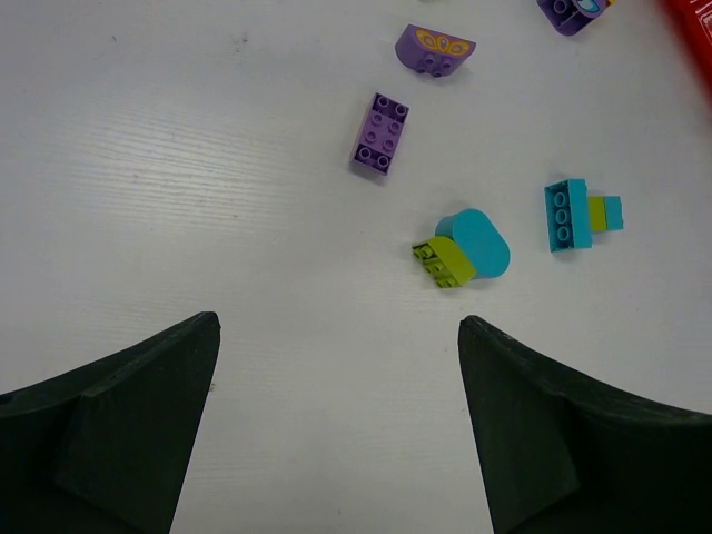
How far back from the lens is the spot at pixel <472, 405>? 0.133 m.
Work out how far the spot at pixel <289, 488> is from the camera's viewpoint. 0.329 m.
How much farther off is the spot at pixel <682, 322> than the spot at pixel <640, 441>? 0.395 m.
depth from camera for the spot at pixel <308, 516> 0.331 m.
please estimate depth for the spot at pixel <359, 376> 0.351 m.
